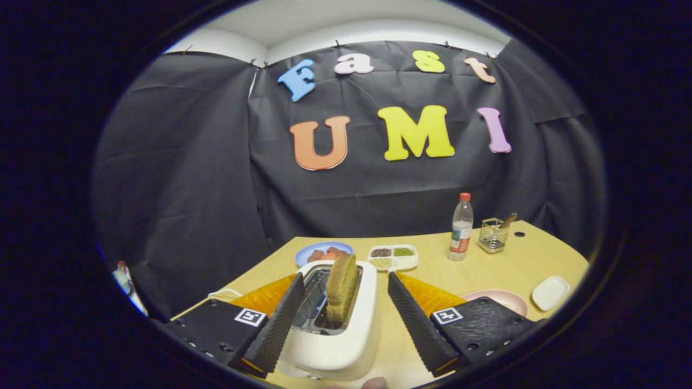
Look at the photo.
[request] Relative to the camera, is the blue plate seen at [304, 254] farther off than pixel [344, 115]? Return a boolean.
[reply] False
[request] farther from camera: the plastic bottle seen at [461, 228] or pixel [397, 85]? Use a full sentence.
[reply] For the plastic bottle seen at [461, 228] versus pixel [397, 85], the deeper object is pixel [397, 85].
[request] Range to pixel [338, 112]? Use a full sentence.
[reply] The estimated depth of pixel [338, 112] from the camera is 808 mm.
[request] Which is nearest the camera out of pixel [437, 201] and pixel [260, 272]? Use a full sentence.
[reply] Pixel [437, 201] and pixel [260, 272] differ in depth, and the closer of them is pixel [260, 272].
